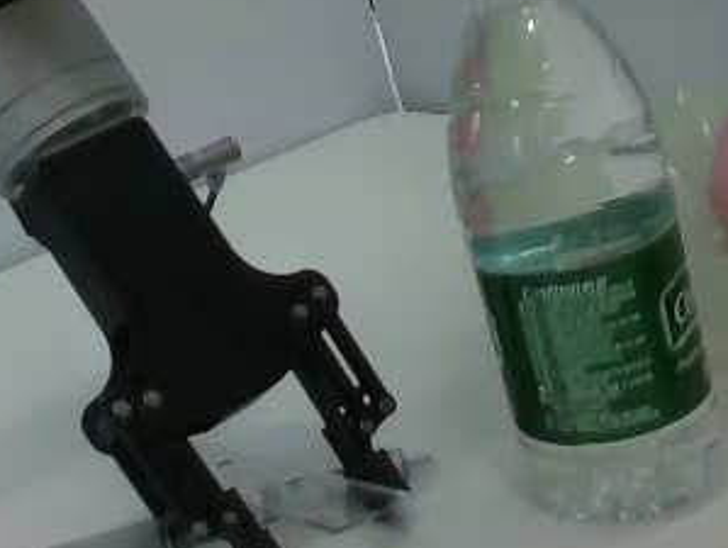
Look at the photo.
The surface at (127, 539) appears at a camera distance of 19.3 in.
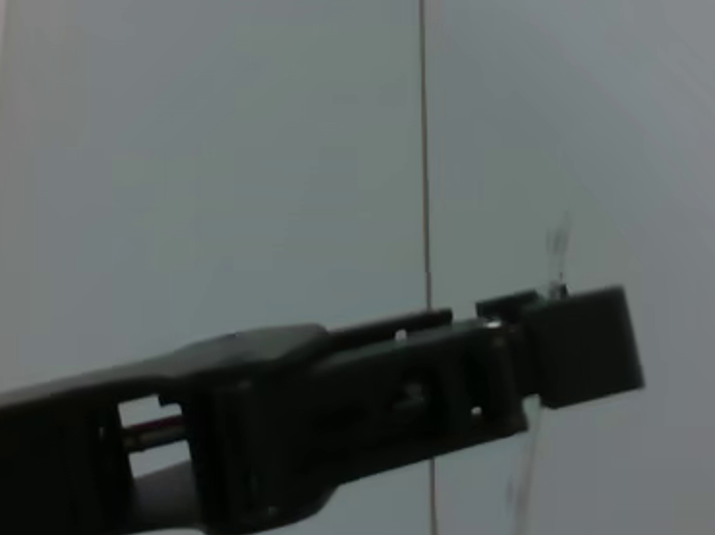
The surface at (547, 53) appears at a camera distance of 24.9 in.
